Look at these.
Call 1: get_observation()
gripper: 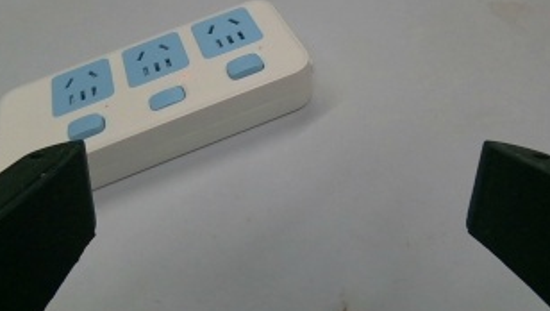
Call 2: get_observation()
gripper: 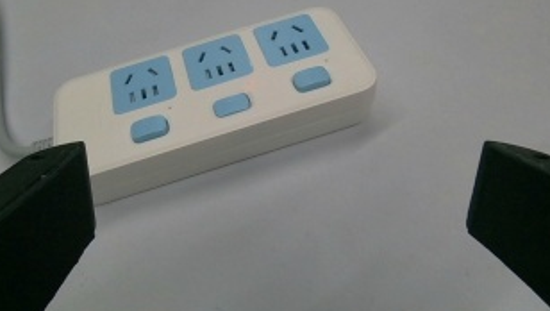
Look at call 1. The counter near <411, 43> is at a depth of 23 centimeters.
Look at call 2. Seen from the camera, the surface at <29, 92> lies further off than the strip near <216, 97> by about 6 centimeters.
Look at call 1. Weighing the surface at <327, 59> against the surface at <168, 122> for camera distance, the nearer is the surface at <168, 122>.
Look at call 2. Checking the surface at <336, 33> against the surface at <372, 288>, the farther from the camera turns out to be the surface at <336, 33>.
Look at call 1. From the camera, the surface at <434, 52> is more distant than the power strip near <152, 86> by 3 centimeters.
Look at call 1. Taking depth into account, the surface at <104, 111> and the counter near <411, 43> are 18 centimeters apart.
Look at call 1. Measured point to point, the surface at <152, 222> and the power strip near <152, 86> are 7 centimeters apart.
